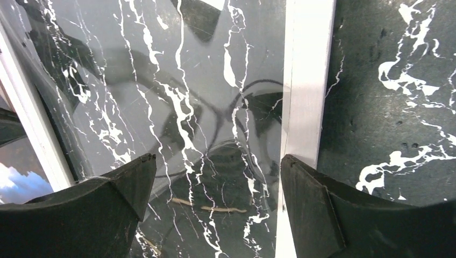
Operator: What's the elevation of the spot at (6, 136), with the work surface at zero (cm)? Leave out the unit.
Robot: 3.9
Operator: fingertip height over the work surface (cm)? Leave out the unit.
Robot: 4.6
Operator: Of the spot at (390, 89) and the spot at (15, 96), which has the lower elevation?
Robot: spot at (390, 89)
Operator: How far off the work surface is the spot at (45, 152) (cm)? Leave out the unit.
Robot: 2.1
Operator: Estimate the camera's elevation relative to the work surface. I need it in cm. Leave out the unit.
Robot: 15.7
